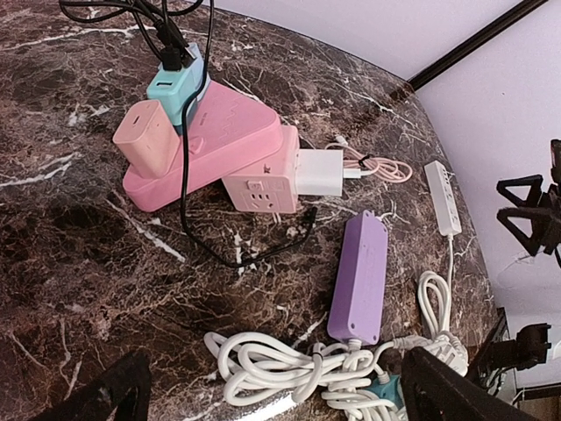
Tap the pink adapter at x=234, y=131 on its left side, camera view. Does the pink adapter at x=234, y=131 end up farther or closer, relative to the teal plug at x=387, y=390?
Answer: closer
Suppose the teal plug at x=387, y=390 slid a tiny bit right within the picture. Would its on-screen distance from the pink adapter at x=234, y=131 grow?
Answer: yes
